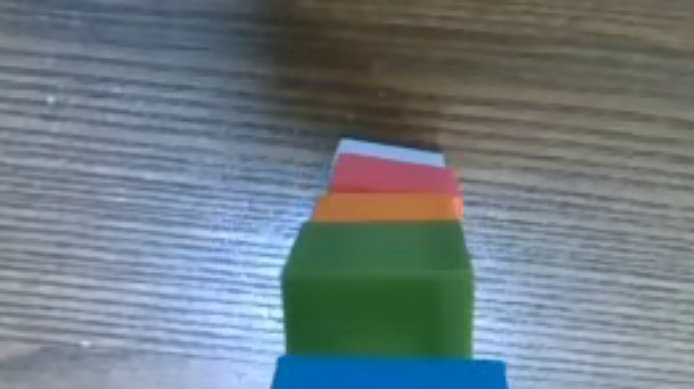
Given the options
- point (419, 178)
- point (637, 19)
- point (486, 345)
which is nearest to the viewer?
point (419, 178)

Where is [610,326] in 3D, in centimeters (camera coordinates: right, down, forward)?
(6.9, 3.5, 22.3)

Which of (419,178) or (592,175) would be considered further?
(592,175)

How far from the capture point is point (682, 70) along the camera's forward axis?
0.208m

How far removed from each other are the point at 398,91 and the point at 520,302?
63 mm

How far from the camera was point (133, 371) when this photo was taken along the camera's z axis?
23.3 cm

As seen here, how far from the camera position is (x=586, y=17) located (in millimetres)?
206

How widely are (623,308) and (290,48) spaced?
108 mm

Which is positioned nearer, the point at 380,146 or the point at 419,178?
the point at 419,178

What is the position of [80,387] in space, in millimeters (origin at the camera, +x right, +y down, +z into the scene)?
(-72, 52, 235)

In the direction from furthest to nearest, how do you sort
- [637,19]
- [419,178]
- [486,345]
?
[486,345] > [637,19] > [419,178]

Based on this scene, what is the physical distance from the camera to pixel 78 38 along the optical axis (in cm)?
21.4

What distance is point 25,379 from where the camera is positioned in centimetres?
23.5

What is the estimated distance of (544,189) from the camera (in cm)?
21.6

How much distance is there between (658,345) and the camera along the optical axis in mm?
224

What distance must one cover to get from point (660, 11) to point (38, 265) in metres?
0.168

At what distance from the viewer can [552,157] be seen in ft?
0.703

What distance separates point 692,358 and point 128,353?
14.9cm

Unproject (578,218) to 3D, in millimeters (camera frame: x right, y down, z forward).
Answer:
(59, 6, 217)

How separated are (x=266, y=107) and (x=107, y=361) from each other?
0.081m

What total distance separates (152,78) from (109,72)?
0.034ft

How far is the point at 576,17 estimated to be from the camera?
207mm
